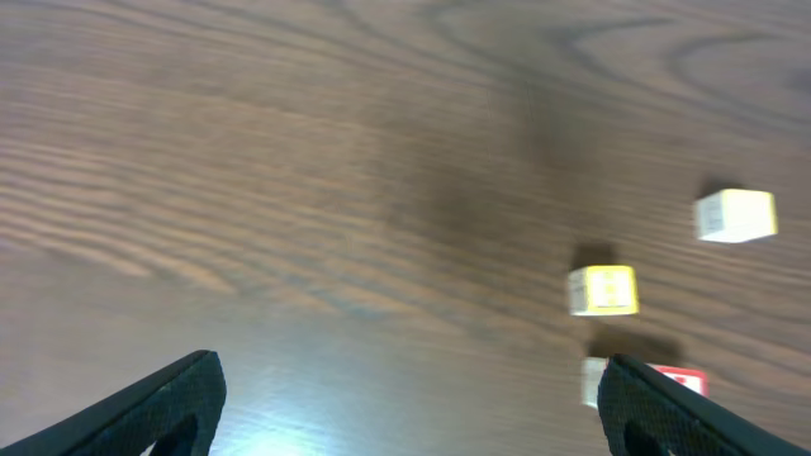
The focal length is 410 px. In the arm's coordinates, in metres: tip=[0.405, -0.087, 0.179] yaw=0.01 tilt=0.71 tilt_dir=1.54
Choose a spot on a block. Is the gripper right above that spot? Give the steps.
Block: at (736, 215)
Spot straight below the gripper: (396, 349)
Gap right in the image ≈ 0.225 m
Gap up in the image ≈ 0.088 m
Image right, in the arm's axes = (cos(yaw), sin(yaw)) = (cos(0.01), sin(0.01)) = (1.000, 0.010)
Image up, in the arm's axes = (-sin(yaw), cos(yaw)) = (-0.010, 1.000)
Move = gap right * image right + gap up * image up = 0.225 * (1.000, 0.010) + 0.088 * (-0.010, 1.000) = (0.224, 0.090) m
Goal = tip + move = (0.405, -0.087) + (0.224, 0.090) = (0.629, 0.003) m
Distance to move = sqrt(0.224^2 + 0.090^2) = 0.241 m
Lined up (within 0.02 m)? 0.241 >= 0.02, so no
